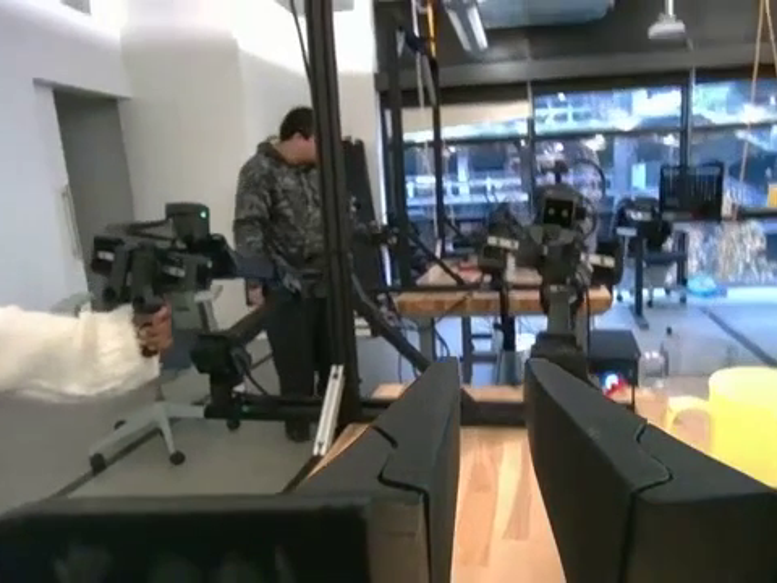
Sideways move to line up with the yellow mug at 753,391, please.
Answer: Best guess: 0.219 meters to the right.
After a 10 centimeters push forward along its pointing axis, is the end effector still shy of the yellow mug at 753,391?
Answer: yes
